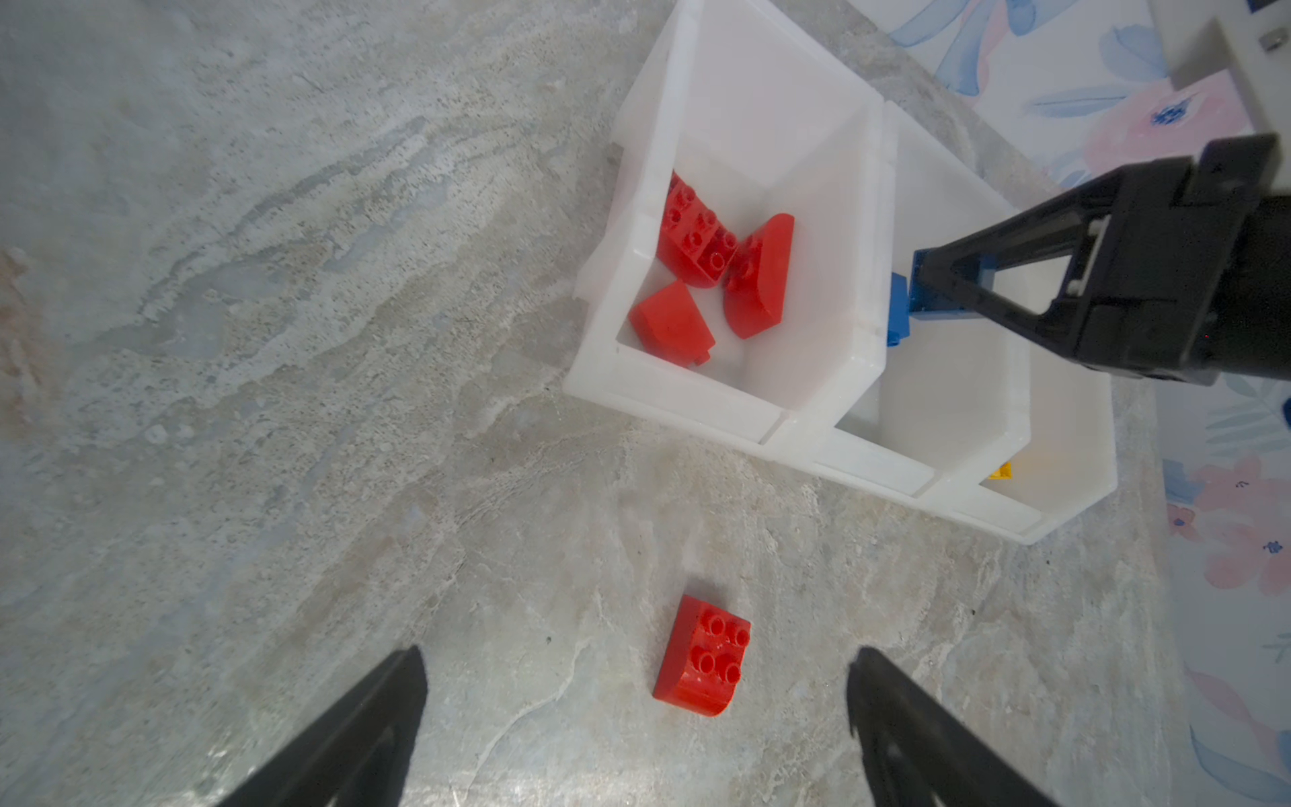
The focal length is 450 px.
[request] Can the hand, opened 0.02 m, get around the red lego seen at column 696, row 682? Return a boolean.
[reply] false
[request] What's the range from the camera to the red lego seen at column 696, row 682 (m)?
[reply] 0.212 m
